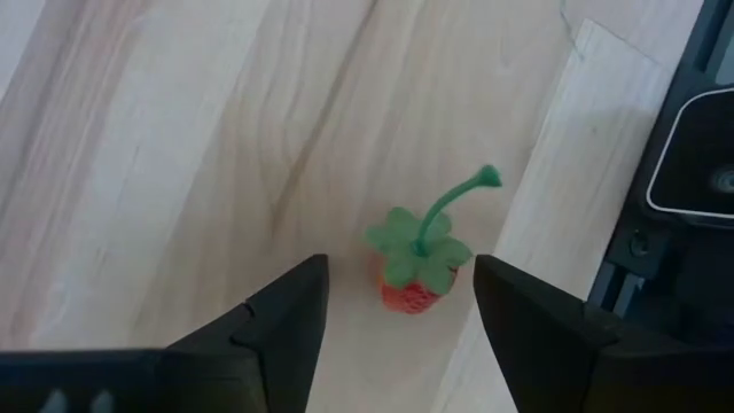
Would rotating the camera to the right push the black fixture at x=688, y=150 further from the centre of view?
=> no
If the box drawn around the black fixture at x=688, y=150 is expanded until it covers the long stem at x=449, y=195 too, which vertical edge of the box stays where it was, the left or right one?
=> right
